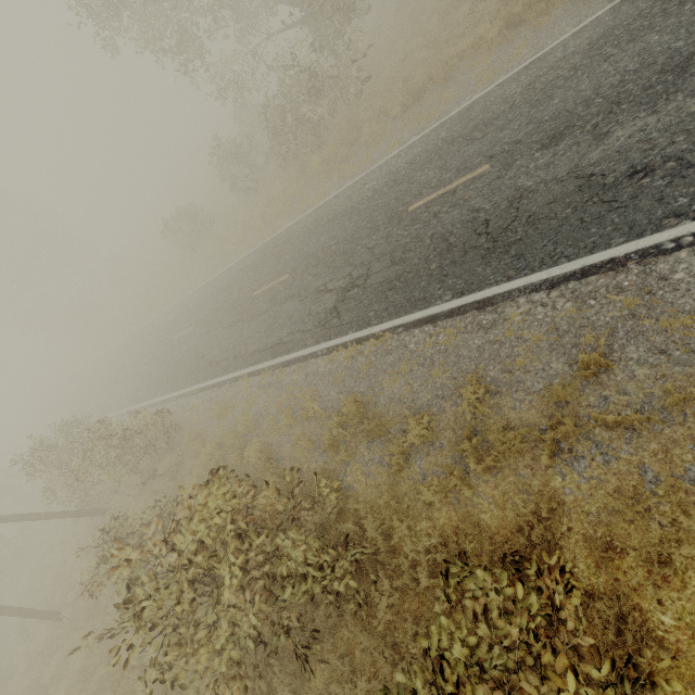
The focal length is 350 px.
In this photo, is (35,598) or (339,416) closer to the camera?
(339,416)

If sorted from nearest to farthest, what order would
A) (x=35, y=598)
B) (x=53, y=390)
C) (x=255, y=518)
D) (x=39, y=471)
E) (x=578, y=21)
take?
(x=255, y=518) → (x=578, y=21) → (x=39, y=471) → (x=35, y=598) → (x=53, y=390)

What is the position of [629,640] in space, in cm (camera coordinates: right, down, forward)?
(248, 258, 306)

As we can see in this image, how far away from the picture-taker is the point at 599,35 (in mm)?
7961

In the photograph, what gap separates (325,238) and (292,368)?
196 inches

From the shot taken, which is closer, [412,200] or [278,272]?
[412,200]

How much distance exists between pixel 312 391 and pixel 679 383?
7074 mm

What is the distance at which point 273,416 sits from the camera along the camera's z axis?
9812mm

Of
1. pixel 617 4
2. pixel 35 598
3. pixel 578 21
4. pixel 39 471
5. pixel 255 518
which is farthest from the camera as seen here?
pixel 35 598

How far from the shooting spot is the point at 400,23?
1766 centimetres

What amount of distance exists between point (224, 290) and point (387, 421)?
12960 mm

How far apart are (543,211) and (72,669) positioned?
17233 millimetres

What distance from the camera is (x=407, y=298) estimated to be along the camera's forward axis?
8.25 meters

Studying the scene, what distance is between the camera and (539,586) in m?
3.46

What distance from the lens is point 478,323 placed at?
686cm

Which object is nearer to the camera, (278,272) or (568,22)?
(568,22)

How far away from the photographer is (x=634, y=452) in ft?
14.6

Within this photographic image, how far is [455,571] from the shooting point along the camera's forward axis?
3.93 metres

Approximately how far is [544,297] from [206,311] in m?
15.2

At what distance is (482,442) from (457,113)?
32.6ft

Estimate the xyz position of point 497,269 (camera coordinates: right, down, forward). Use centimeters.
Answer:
(299, -154, 691)

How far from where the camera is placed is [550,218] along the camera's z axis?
21.7 feet

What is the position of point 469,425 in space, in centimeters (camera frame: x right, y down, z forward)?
(213, 135, 605)
